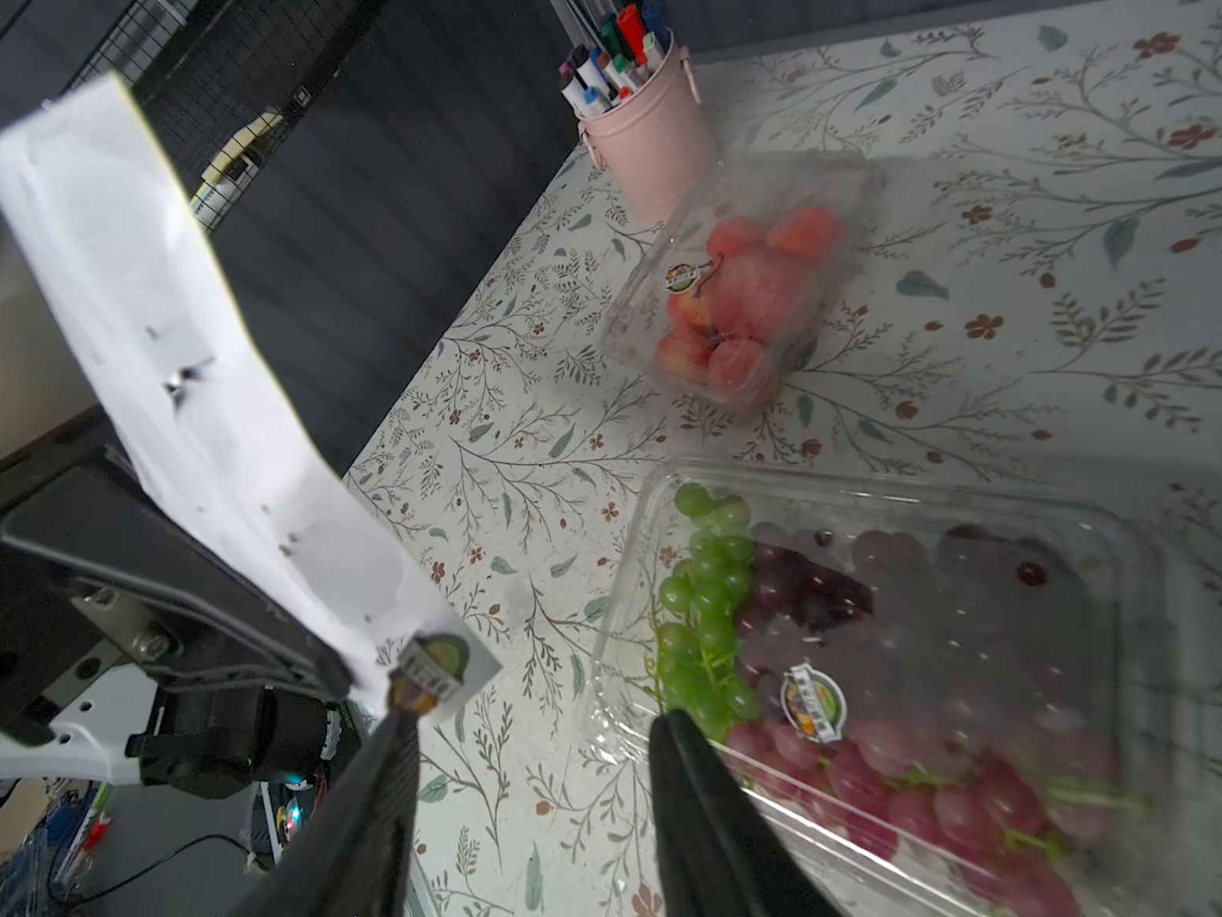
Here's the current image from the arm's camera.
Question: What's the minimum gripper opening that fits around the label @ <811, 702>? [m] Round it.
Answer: 0.02 metres

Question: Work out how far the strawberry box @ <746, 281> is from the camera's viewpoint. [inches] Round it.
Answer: 13 inches

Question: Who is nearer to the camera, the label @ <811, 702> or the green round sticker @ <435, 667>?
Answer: The green round sticker

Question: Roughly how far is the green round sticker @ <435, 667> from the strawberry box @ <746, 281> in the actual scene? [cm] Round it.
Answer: 30 centimetres

